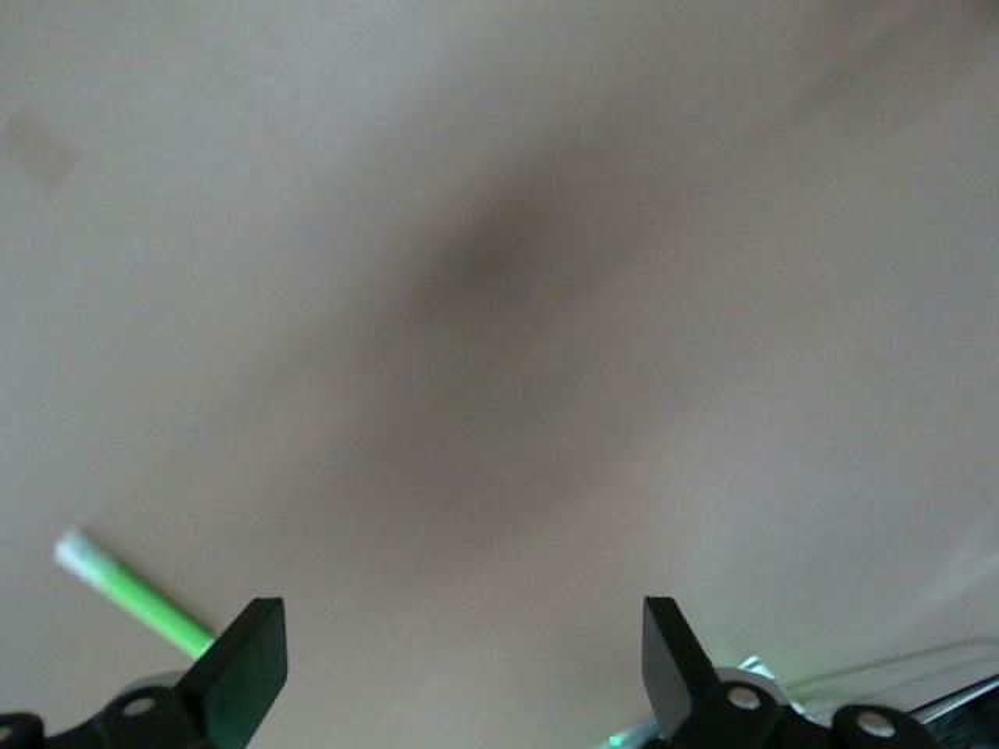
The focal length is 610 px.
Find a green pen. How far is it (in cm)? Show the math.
Pixel: (133, 589)
Edge pixels: (122, 609), (144, 579)
Apparent size = sqrt((144 - 122)**2 + (609 - 579)**2) = 37 px
Actual size ~ 2.4 cm
Depth = focal length * actual size / apparent size = 610 * 2.4 / 37 = 39.6 cm
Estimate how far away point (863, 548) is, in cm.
51.3
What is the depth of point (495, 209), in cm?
33.9
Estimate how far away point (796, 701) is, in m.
0.599
